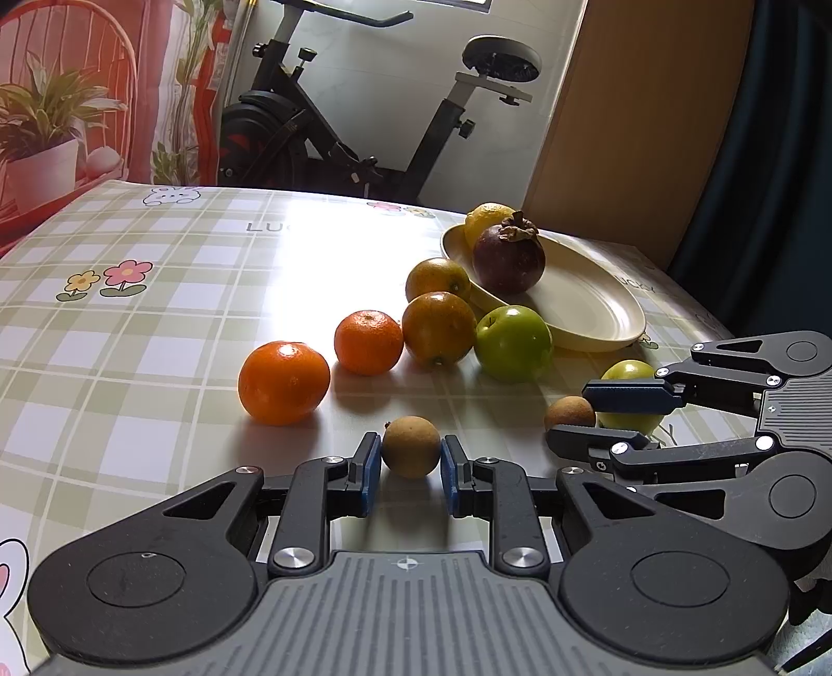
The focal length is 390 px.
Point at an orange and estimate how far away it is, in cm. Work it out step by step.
Pixel: (284, 378)
Edges: (284, 341), (284, 424)
Span in the image = 424 − 341 = 83 px
Physical span ≈ 3.5 cm
Depth = focal length × physical span ÷ span in the image = 390 × 3.5 ÷ 83 = 16.4 cm
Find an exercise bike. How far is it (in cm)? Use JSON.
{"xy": [267, 130], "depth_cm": 97.2}
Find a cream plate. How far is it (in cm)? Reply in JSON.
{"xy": [590, 313], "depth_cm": 32.6}
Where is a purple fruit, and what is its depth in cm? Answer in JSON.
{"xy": [509, 259], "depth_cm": 27.4}
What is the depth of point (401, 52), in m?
0.999
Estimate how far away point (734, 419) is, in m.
0.251
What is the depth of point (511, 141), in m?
1.125
